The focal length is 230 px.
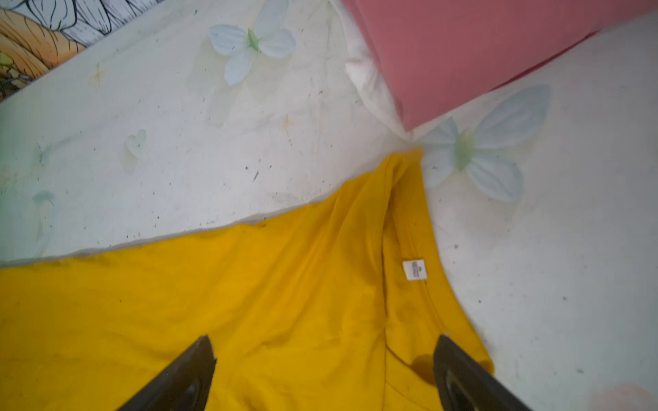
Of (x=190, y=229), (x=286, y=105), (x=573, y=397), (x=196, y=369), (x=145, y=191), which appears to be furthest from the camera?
(x=145, y=191)

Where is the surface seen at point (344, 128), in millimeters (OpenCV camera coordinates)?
(21, -77, 213)

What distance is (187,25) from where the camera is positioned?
284mm

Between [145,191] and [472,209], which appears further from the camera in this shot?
[145,191]

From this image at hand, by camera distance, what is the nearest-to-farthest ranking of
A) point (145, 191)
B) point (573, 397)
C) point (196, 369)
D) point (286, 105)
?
point (196, 369) < point (573, 397) < point (286, 105) < point (145, 191)

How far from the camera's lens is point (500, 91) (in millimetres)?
179

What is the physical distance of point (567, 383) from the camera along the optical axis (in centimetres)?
15.1

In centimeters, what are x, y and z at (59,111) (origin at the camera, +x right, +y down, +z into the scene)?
(-39.2, -15.0, 34.4)

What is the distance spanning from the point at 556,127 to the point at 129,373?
452 millimetres

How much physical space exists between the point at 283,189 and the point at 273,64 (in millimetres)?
128

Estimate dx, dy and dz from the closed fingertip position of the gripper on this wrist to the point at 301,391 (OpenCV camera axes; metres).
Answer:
(-0.017, 0.086, 0.099)

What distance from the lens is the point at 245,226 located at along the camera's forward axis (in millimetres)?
220

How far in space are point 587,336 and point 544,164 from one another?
0.11 m

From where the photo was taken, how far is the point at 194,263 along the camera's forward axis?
0.760 ft

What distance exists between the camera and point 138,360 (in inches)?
9.91

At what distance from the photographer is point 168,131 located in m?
0.28

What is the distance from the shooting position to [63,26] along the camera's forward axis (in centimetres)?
34.3

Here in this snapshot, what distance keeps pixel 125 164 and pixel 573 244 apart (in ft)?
1.48

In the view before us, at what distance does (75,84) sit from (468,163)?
52.2 cm

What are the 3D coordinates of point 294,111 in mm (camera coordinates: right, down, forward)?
(-28, -99, 230)

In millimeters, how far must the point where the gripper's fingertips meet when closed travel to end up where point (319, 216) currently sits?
114

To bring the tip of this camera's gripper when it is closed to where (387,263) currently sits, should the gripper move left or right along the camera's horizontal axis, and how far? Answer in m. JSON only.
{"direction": "right", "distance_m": 0.052}

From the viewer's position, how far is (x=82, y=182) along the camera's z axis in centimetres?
31.3

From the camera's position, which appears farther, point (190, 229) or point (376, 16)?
point (190, 229)

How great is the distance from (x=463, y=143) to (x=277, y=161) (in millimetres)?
165

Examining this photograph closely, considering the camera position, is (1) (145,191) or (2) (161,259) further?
(1) (145,191)

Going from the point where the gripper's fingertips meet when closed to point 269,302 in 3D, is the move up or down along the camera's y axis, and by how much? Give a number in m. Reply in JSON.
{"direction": "down", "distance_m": 0.022}
